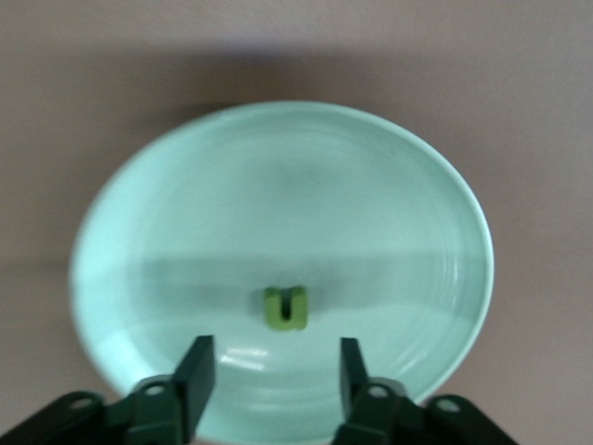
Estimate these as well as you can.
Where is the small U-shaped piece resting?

On the plate

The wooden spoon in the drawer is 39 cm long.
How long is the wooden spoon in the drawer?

The wooden spoon in the drawer is 39 cm long.

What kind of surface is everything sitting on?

It's a plain, smooth surface in a brownish-beige colour.

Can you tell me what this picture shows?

A small green U-shaped piece lies on a pale mint-green plate on a brownish surface, with two black gripper fingers reaching in from the bottom.

Depth estimate for the green plate at pixel (164, 208), please. Give it in centimeters.

Around 17.8cm.

